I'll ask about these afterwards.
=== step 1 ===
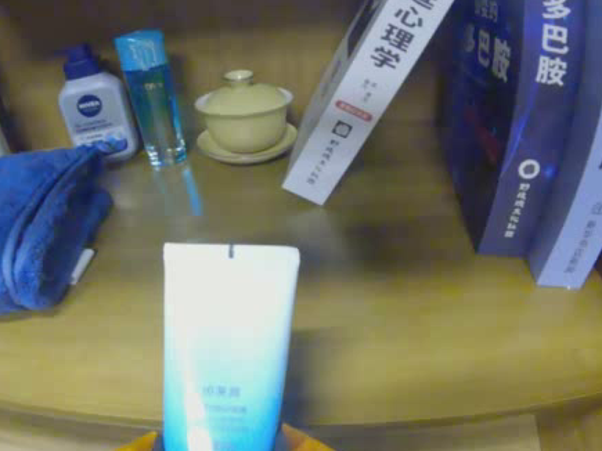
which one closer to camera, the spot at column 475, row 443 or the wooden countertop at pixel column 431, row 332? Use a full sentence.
Of the two, the spot at column 475, row 443 and the wooden countertop at pixel column 431, row 332, the one nearest the camera is the wooden countertop at pixel column 431, row 332.
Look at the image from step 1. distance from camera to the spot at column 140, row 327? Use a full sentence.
The depth of the spot at column 140, row 327 is 9.2 in.
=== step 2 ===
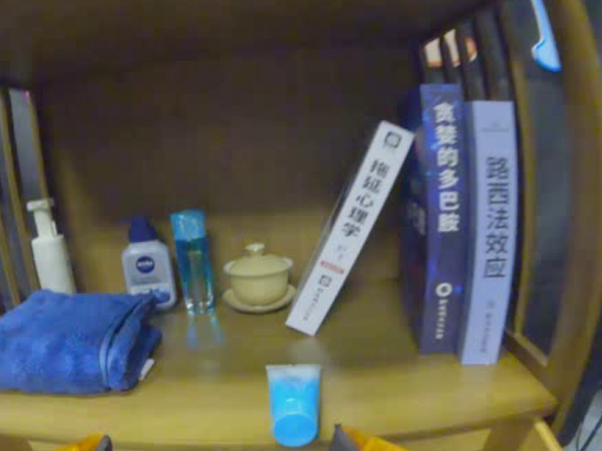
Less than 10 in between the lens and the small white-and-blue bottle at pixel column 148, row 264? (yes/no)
no
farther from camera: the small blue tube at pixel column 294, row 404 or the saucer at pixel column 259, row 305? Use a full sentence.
Between the small blue tube at pixel column 294, row 404 and the saucer at pixel column 259, row 305, the one lying at greater depth is the saucer.
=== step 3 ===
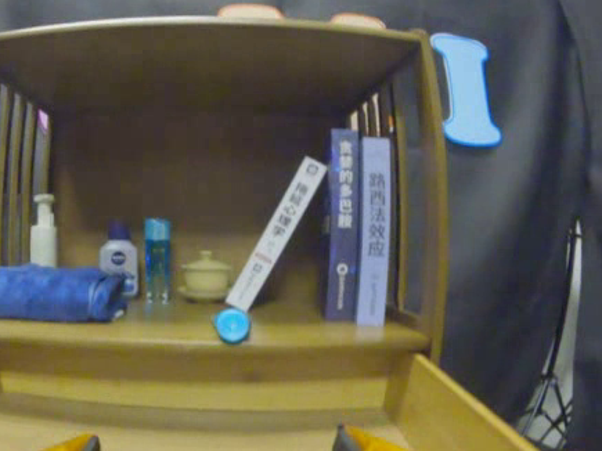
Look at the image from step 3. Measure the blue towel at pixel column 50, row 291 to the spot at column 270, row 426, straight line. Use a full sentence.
The blue towel at pixel column 50, row 291 and the spot at column 270, row 426 sit about 12.0 in from each other.
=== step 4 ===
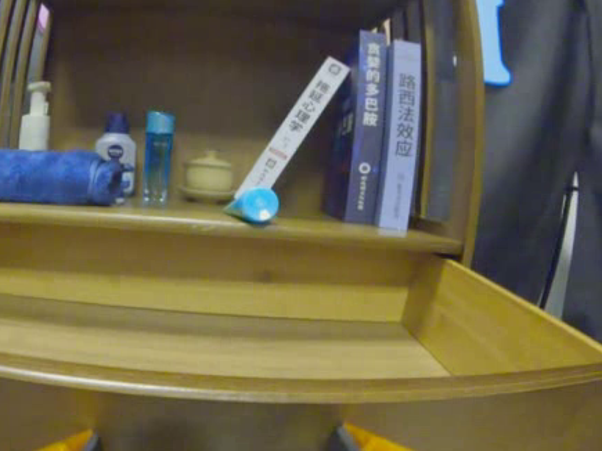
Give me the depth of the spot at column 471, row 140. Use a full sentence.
Measured from the camera, the spot at column 471, row 140 is 17.1 in away.
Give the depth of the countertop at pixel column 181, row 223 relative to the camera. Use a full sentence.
The depth of the countertop at pixel column 181, row 223 is 14.7 in.
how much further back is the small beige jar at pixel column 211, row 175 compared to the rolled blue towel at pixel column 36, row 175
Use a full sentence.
From the camera, the small beige jar at pixel column 211, row 175 is more distant than the rolled blue towel at pixel column 36, row 175 by 9.2 in.
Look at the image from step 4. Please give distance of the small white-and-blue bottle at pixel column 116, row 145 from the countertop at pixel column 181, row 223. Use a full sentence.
Between the small white-and-blue bottle at pixel column 116, row 145 and the countertop at pixel column 181, row 223, the distance is 12.4 in.
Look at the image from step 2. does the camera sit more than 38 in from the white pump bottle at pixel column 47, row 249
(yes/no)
no
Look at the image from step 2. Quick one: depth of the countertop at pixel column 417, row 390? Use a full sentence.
The depth of the countertop at pixel column 417, row 390 is 13.3 in.
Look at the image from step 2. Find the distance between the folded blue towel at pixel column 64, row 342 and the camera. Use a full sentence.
In camera coordinates, the folded blue towel at pixel column 64, row 342 has a depth of 13.3 in.
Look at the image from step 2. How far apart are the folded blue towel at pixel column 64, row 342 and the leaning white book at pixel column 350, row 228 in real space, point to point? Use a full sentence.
A straight line from the folded blue towel at pixel column 64, row 342 to the leaning white book at pixel column 350, row 228 would be 11.4 in long.
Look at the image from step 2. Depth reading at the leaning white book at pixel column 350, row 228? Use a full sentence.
Measured from the camera, the leaning white book at pixel column 350, row 228 is 17.1 in away.
